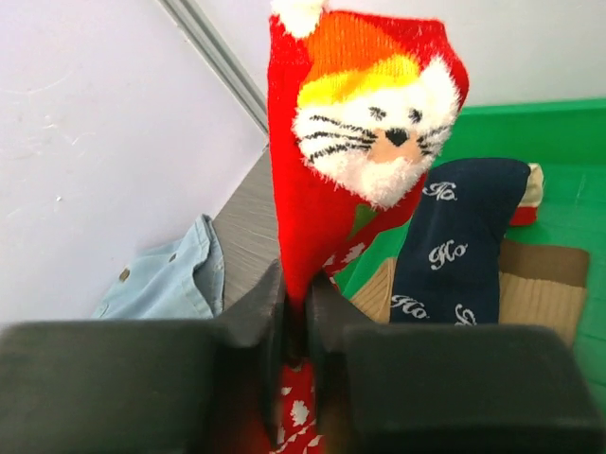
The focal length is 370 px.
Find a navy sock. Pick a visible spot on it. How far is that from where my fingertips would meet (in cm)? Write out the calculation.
Where the fingertips would meet: pixel (297, 271), depth ≈ 14.9 cm
Navy sock: pixel (447, 267), depth ≈ 26.6 cm
Ahead = object depth − fingertip depth = 26.6 − 14.9 = 11.7 cm
Right of the fingertips ≈ 10.6 cm
Down from the fingertips ≈ 1.1 cm
Total distance = √(ahead² + right² + down²) = √(11.7² + 10.6² + 1.1²) = 15.8 cm
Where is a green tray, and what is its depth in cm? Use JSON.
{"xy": [561, 136], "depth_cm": 29.2}
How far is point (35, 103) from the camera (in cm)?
43.3
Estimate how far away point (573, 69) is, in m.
0.309
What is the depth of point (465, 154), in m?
0.360
